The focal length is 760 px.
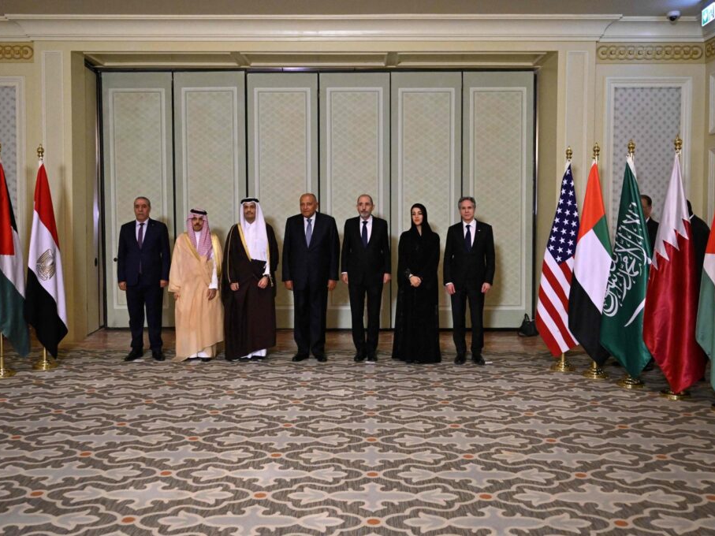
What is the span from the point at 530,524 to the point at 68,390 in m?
4.09

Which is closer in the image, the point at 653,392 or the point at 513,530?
the point at 513,530

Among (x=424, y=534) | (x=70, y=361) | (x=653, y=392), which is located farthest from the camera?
(x=70, y=361)

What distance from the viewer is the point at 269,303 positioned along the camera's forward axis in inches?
293

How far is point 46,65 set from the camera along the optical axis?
8199mm

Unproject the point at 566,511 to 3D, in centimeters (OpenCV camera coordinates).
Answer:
(99, 116, 362)

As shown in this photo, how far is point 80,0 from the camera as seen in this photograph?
7473 millimetres

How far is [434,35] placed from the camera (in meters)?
8.24

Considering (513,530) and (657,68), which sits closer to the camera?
(513,530)

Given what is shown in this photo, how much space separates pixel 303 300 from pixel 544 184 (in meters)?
3.31

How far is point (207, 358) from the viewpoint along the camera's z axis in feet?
24.3

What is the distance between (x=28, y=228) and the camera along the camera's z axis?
8.34 meters

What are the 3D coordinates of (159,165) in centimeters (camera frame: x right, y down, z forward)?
(-240, -124, 921)

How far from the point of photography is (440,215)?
930 centimetres

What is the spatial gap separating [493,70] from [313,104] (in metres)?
2.21

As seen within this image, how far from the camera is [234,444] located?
4.67m

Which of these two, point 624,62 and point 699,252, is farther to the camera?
point 624,62

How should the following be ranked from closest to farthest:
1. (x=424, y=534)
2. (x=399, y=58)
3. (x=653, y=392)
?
(x=424, y=534) → (x=653, y=392) → (x=399, y=58)

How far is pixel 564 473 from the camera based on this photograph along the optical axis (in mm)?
4171

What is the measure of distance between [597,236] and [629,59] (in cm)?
268

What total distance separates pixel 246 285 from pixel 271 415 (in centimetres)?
232

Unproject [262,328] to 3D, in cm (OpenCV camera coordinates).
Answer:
(-92, 58, 737)

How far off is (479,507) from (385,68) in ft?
21.5
